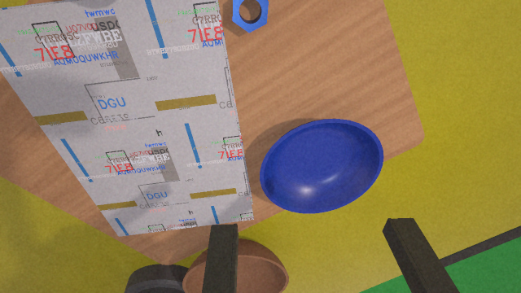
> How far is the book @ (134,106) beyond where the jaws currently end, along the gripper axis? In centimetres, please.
approximately 7.5 centimetres
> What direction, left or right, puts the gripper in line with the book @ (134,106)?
left
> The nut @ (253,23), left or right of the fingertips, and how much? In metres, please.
left 0.024 metres
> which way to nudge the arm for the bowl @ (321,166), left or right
right
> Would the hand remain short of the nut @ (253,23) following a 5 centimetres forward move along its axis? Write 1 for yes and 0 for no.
1
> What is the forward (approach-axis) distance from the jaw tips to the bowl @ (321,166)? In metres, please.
approximately 0.094 metres
